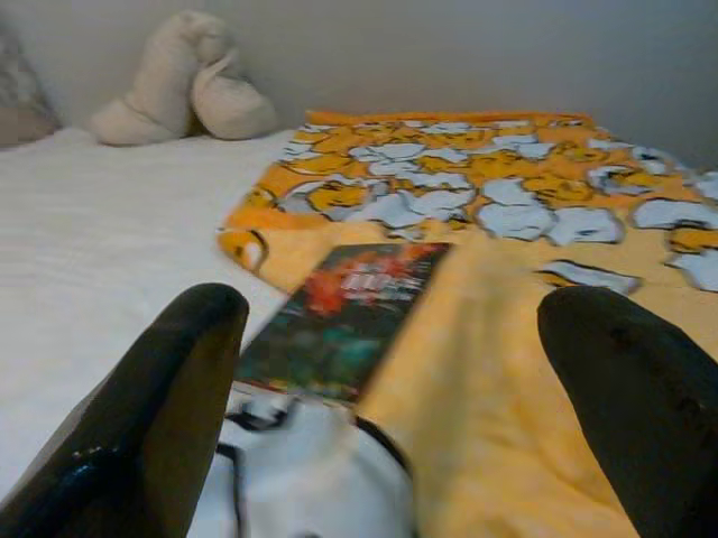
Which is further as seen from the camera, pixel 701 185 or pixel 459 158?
pixel 459 158

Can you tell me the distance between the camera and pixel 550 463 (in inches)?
9.55

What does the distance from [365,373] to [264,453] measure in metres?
0.098

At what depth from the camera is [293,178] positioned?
2.616 feet

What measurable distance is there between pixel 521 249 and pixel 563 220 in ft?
0.352

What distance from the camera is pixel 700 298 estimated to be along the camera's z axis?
407mm

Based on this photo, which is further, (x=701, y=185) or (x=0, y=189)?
(x=0, y=189)

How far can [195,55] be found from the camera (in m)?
1.112

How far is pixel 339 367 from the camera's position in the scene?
0.317 m

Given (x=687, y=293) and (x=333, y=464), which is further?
(x=687, y=293)

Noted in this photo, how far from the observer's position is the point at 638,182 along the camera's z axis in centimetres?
69.4

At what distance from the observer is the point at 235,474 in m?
0.215

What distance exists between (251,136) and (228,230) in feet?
2.104

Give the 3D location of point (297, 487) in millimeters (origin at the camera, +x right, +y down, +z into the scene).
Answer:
(-28, 98, 205)

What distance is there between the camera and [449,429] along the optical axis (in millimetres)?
231

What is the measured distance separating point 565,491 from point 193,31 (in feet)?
3.940

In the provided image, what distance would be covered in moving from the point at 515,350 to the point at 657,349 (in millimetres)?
214

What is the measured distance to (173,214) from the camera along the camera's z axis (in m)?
0.708

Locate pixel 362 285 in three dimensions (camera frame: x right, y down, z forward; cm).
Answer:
(0.1, 1.6, 40.1)

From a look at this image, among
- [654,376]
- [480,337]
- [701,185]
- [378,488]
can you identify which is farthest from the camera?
[701,185]

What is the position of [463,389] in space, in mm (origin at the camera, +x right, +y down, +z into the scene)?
(55, 66, 248)

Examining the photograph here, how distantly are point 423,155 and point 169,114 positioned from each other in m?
0.680

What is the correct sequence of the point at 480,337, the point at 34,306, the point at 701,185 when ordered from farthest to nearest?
the point at 701,185 → the point at 34,306 → the point at 480,337
